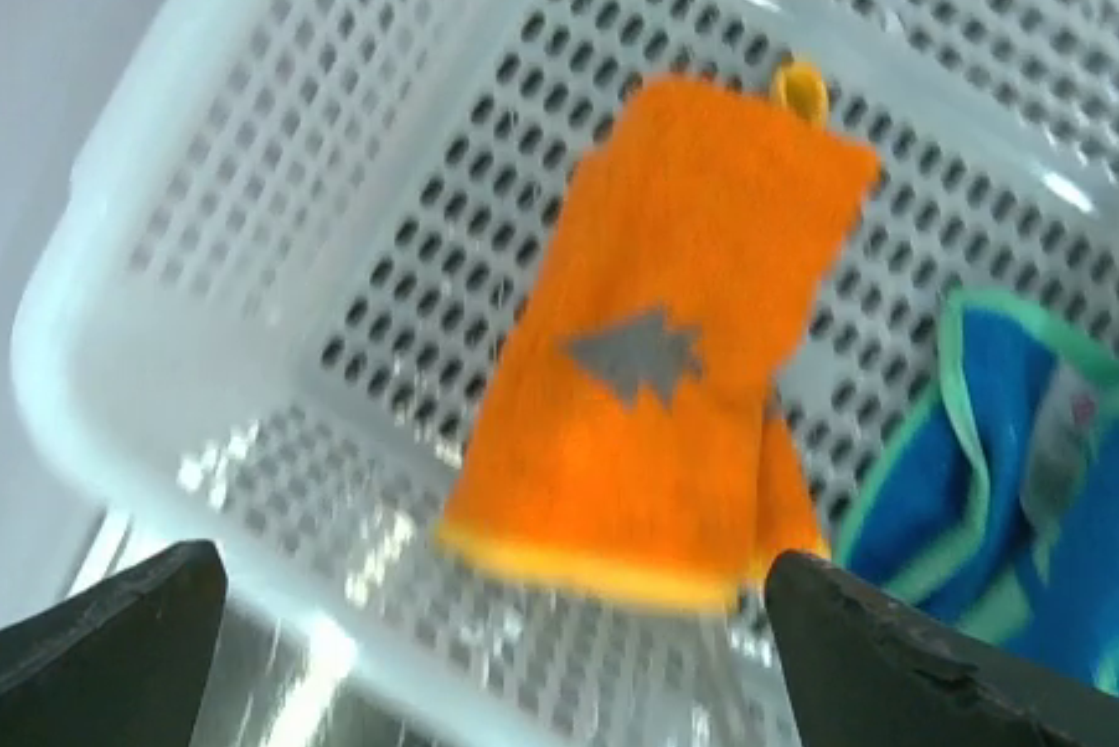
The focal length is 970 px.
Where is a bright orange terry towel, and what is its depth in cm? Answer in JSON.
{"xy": [621, 457], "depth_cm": 25.6}
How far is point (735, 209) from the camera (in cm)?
25.7
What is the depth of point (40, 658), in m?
0.095
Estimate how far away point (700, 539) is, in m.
0.259
